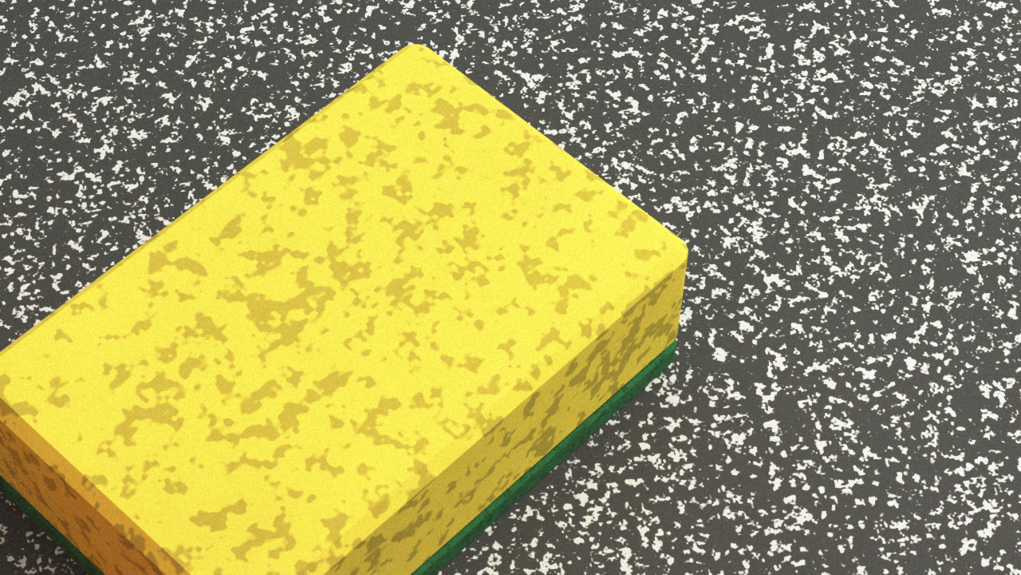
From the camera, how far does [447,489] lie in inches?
14.75

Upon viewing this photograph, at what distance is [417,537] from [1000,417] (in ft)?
0.348

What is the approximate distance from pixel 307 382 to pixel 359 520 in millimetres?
26

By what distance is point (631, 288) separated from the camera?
15.24 inches

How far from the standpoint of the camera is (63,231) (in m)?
0.433

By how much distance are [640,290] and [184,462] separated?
7.8 cm

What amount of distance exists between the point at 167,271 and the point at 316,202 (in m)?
0.027

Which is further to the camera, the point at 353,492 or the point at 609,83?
the point at 609,83

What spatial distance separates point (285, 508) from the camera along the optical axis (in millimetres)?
362

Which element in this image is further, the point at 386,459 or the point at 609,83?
the point at 609,83

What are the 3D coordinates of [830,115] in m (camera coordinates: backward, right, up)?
(-0.451, 0.060, 0.032)

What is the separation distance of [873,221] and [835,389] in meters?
0.037

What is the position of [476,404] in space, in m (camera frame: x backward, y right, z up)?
(-0.374, -0.005, -0.018)

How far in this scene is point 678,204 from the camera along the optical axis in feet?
1.439

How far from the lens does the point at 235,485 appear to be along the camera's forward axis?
36.4cm

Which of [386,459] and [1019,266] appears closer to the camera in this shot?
[386,459]

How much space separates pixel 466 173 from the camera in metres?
0.400

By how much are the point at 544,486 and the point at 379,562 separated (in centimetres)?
4.2

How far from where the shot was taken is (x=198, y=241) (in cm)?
39.1

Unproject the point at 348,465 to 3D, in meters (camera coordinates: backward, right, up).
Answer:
(-0.367, -0.025, -0.027)

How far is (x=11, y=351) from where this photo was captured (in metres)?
0.378
